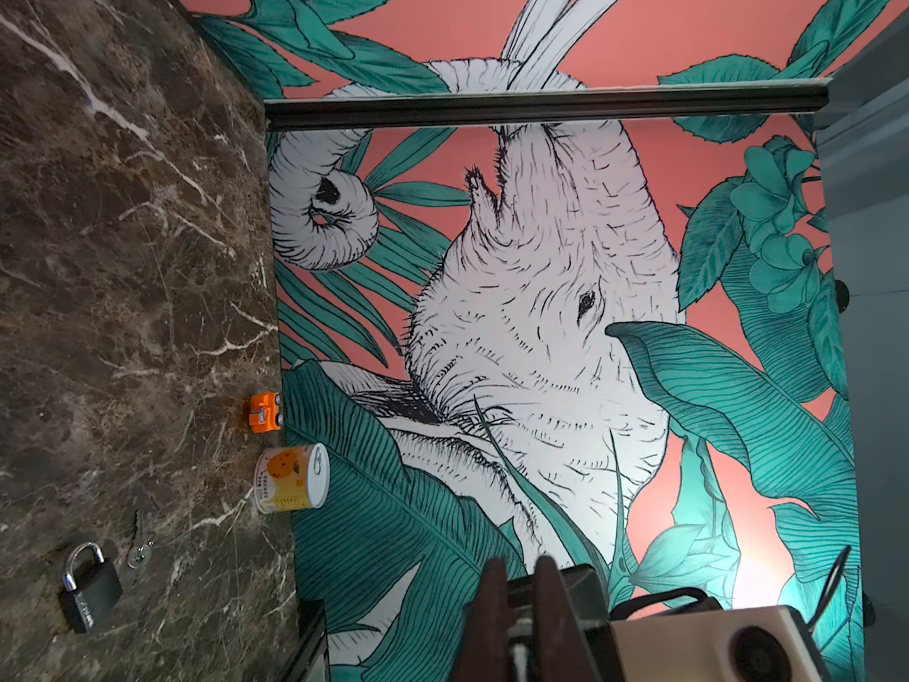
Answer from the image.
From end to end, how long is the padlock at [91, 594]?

Best guess, 5 cm.

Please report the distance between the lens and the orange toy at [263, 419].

That's 50 cm.

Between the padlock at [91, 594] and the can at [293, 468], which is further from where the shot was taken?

The can is the farther one.

